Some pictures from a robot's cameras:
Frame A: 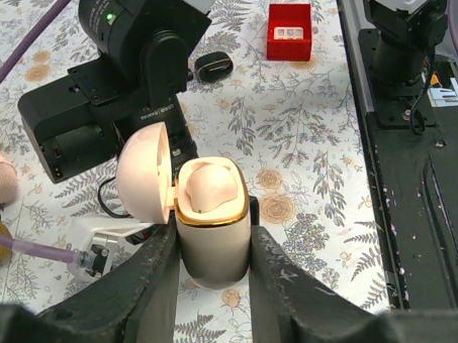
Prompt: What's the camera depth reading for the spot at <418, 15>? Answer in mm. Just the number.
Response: 486

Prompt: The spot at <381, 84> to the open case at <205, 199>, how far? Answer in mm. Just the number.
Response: 529

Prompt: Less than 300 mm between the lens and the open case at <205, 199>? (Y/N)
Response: Y

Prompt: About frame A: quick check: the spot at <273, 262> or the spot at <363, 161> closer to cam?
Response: spot at <273, 262>

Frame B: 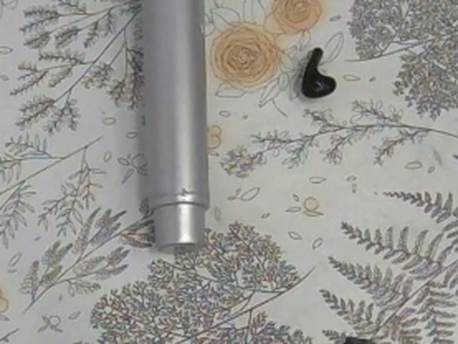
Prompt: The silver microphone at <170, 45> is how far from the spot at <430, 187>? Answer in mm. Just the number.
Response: 155

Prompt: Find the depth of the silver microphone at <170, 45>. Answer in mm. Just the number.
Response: 379

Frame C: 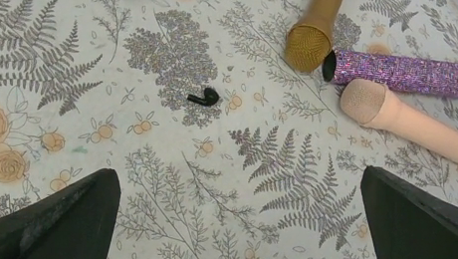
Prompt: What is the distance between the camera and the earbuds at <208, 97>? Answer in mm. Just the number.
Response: 422

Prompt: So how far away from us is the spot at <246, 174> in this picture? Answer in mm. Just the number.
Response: 415

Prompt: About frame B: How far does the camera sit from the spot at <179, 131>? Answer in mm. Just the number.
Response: 366

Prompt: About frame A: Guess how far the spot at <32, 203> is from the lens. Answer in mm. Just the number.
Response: 518

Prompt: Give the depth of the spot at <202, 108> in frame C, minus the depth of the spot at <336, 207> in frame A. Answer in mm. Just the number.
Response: -67

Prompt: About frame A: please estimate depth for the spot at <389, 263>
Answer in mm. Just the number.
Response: 452

